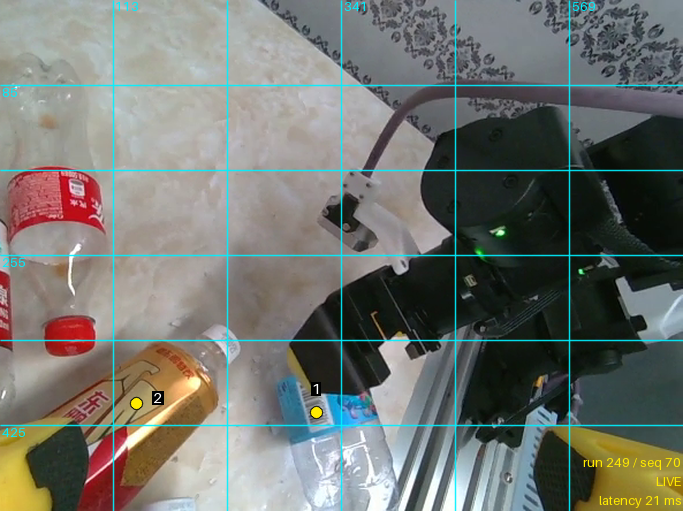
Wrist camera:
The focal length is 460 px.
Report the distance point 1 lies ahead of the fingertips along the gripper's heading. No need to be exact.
about 177 millimeters
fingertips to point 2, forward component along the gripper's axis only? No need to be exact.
about 137 millimeters
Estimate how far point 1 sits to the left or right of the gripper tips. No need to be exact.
right by 5 millimeters
